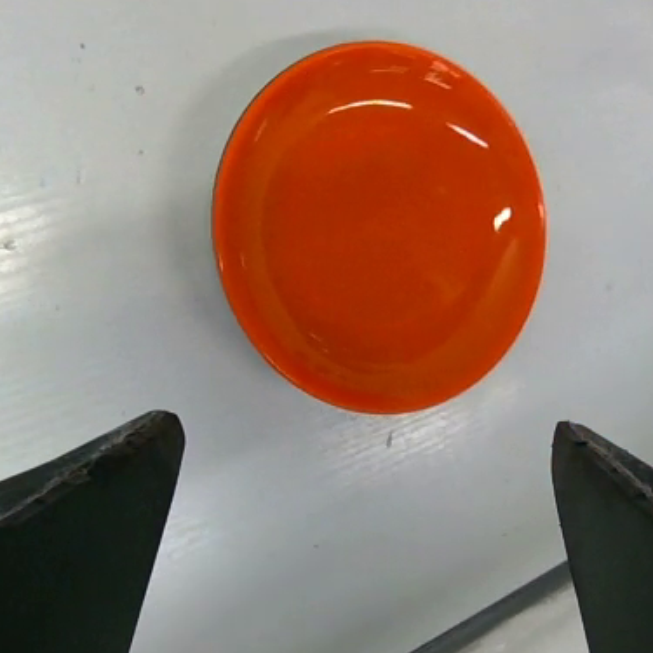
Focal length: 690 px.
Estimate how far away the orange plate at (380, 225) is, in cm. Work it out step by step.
True size ≈ 14.8 cm
Edges: (378, 40), (378, 413)
Size in the image = 413 - 40 = 373 px
Distance = focal length × true size / size in the image = 690 × 14.8 / 373 = 27.4 cm
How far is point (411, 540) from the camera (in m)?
0.328
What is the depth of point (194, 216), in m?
0.267
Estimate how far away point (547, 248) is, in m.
0.342
